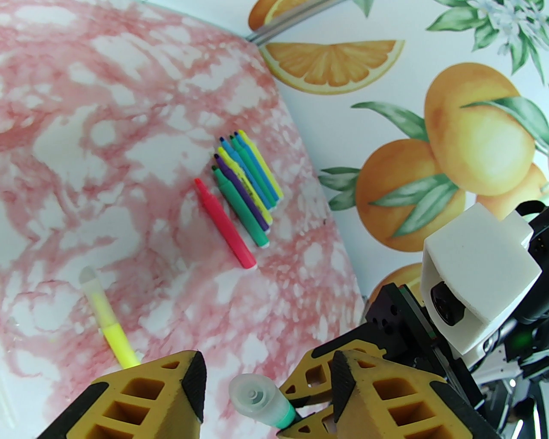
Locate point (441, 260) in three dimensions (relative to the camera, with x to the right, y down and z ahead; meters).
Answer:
(0.056, 0.012, 0.080)

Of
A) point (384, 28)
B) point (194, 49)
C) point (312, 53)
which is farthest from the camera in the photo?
point (312, 53)

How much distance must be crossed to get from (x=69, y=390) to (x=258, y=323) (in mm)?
232

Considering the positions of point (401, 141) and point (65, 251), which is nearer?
point (65, 251)

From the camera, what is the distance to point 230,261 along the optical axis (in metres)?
0.321

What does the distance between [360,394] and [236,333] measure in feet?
0.820

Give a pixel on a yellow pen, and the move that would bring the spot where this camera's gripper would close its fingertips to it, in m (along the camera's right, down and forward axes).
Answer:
(116, 339), offset (-0.102, 0.038, 0.081)

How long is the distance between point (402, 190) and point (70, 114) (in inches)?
24.80

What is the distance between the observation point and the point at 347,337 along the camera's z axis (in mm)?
141

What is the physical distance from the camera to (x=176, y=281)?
0.823ft

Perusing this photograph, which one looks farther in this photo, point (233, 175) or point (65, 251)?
point (233, 175)

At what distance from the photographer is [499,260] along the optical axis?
0.224ft

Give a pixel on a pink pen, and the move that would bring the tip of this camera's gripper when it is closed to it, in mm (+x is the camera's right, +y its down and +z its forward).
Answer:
[225,225], offset (-39, -41, 224)

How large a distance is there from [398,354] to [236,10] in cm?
63.4

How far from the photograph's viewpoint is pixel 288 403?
104 mm

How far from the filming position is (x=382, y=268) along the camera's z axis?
2.217 feet

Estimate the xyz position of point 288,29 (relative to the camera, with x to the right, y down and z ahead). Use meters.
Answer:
(0.054, -0.470, 0.595)

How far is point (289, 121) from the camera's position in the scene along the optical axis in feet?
1.975

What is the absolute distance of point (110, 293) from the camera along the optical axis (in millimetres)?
192
